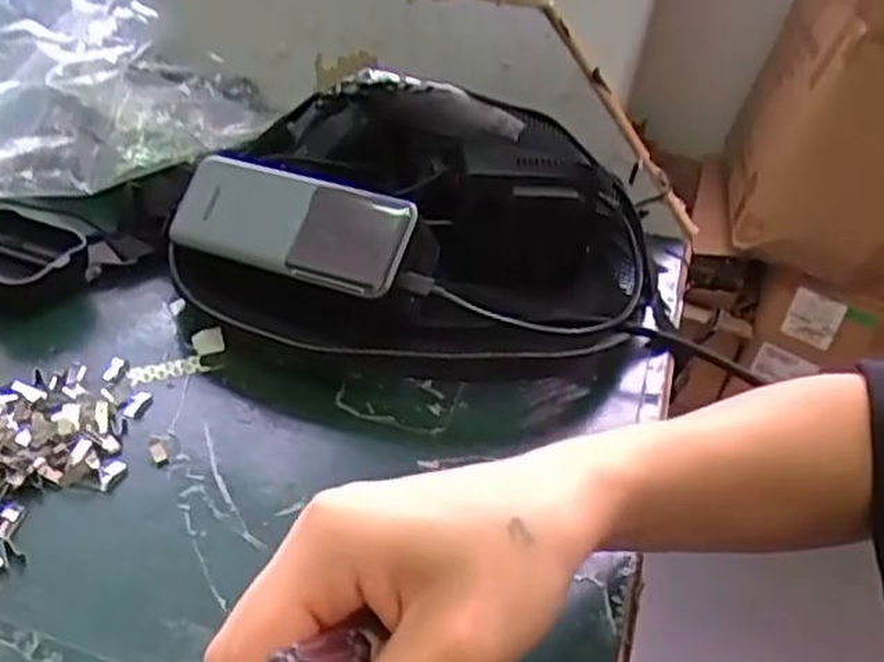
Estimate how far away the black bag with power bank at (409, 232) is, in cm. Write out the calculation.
Edge pixels: (167, 232), (647, 259)
Physical size ~ 25.7 cm
Apparent size = sqrt((647 - 167)**2 + (259 - 232)**2) = 481 px
Focal length ~ 840 px
Distance from the camera = focal length * physical size / apparent size = 840 * 25.7 / 481 = 44.9 cm
